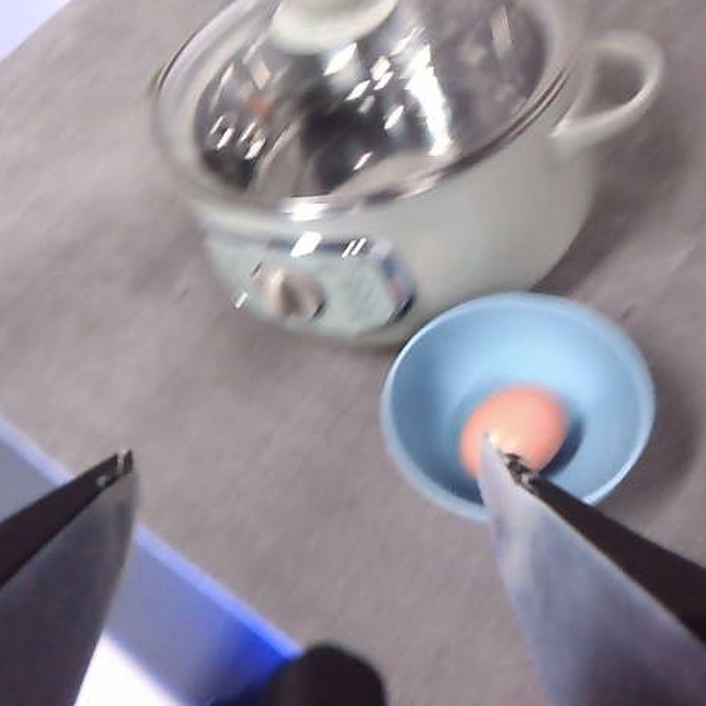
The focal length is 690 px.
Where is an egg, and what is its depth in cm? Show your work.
Pixel: (515, 423)
Opposite edges: (462, 435), (567, 422)
Apparent span = sqrt((567 - 462)**2 + (435 - 422)**2) = 106 px
Physical span ~ 5.2 cm
Depth = focal length * physical span / apparent span = 690 * 5.2 / 106 = 33.8 cm
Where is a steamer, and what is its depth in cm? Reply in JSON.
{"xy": [426, 228], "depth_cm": 33.0}
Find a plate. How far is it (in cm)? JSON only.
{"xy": [581, 361], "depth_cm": 35.7}
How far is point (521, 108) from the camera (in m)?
0.32
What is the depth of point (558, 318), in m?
0.35
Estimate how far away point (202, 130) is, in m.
0.41
